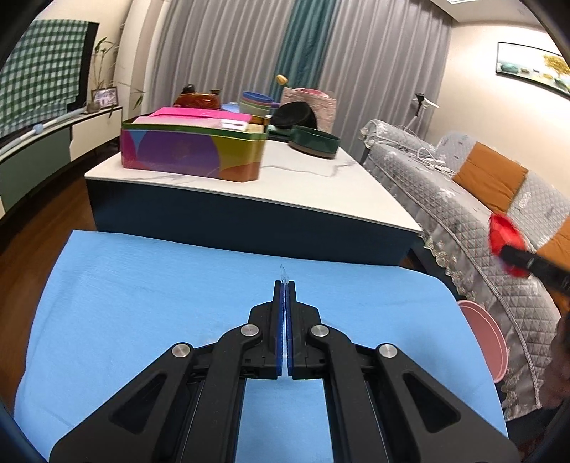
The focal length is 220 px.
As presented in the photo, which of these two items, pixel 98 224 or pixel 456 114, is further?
pixel 456 114

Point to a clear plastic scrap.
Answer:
(283, 273)

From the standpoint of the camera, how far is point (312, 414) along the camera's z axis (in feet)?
0.548

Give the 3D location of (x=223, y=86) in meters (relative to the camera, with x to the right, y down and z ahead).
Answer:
(-0.568, -1.352, 1.636)

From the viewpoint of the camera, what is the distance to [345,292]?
31.9 centimetres

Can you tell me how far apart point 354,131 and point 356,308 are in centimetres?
211.4

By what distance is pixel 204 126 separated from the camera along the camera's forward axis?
264 mm

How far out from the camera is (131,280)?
24.0 centimetres

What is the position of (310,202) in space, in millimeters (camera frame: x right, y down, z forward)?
(37, -44, 316)

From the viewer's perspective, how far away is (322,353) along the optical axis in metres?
0.071

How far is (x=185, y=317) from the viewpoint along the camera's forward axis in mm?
227

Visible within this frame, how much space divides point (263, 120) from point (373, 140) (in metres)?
1.379

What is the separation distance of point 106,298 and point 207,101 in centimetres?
39.5

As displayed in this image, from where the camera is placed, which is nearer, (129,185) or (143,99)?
(129,185)

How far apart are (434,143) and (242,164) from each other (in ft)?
7.742

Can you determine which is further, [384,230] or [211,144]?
[384,230]

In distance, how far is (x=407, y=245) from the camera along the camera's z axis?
1.185 feet

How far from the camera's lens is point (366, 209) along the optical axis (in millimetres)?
351
